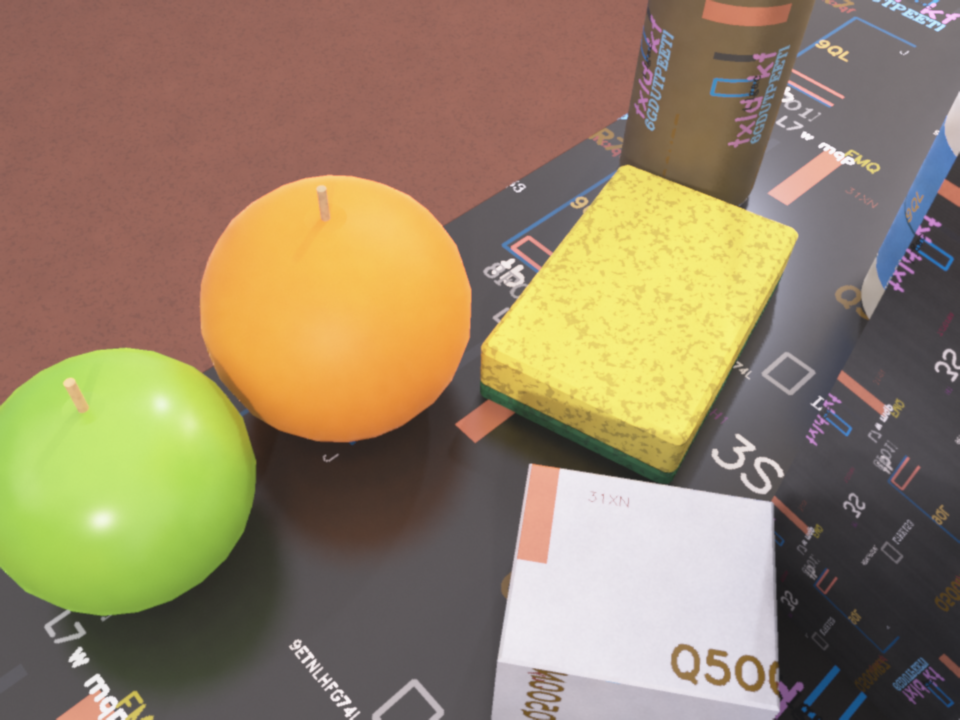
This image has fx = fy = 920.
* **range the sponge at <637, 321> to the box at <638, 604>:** 10.3cm
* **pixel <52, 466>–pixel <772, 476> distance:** 20.1cm
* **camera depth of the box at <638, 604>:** 21.2cm
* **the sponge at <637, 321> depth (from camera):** 28.9cm
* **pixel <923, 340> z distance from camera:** 17.2cm
